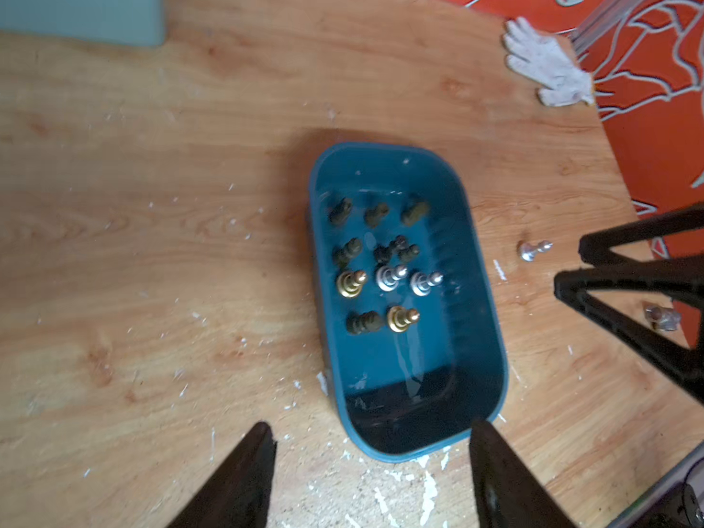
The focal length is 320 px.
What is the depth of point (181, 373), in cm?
24.1
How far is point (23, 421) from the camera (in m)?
0.201
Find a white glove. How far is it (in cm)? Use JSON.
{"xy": [536, 58], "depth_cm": 55.9}
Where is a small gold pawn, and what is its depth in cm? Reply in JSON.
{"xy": [402, 318], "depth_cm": 31.6}
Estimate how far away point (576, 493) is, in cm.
36.4
